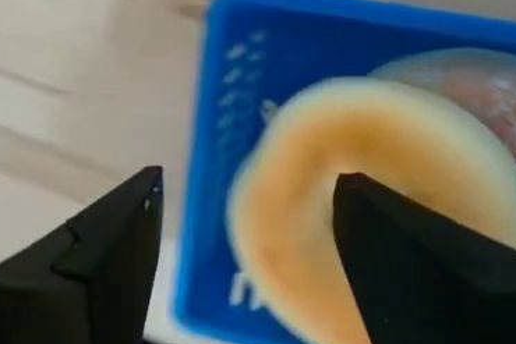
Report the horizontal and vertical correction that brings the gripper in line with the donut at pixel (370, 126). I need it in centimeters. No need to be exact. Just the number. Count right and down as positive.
(3, -1)

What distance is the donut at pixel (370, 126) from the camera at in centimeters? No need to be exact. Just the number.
11

